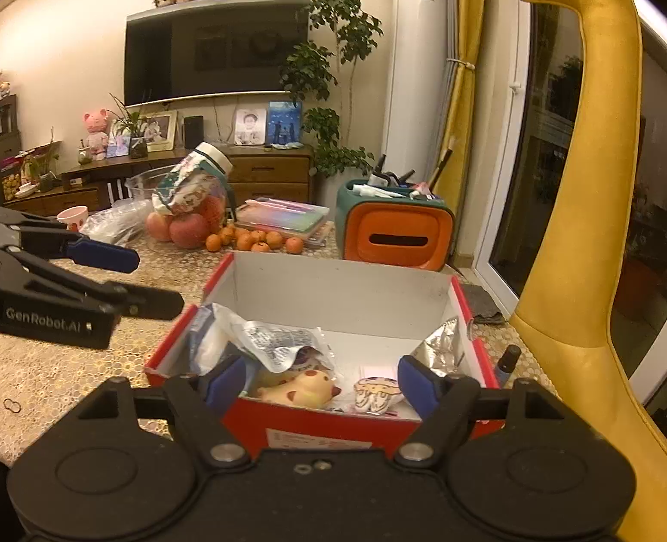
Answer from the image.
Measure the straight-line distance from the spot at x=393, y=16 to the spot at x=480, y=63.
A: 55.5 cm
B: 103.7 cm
A
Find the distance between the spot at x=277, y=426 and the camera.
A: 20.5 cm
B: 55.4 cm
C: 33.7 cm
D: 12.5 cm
A
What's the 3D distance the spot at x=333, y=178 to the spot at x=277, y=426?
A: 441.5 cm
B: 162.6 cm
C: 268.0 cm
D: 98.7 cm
B
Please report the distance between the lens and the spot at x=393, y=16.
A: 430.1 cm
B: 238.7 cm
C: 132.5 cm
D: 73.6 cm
C
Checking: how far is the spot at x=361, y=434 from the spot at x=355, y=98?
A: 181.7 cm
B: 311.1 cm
A
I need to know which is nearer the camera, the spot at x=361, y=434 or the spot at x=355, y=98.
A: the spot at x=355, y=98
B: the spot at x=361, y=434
B
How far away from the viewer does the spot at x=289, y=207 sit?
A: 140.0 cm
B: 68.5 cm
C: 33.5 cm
B
